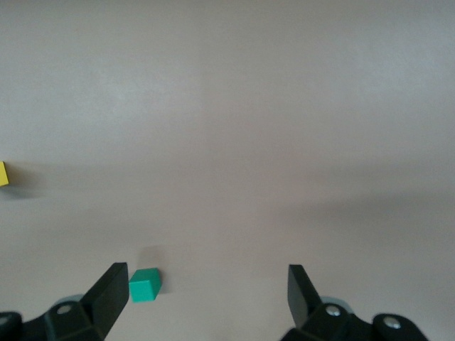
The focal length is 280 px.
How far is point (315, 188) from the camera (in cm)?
56.0
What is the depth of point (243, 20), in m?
0.504
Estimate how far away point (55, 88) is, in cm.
54.3
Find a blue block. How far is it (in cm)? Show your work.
Position in the image: (146, 280)
Edges: (143, 269), (147, 300)
Apparent span = √((147 - 143)² + (300 - 269)²) = 31 px
Real span ≈ 6.4 cm
Distance from the camera = focal length × real span / apparent span = 280 × 6.4 / 31 = 57.8 cm
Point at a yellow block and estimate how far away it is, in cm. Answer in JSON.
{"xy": [3, 179], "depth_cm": 57.6}
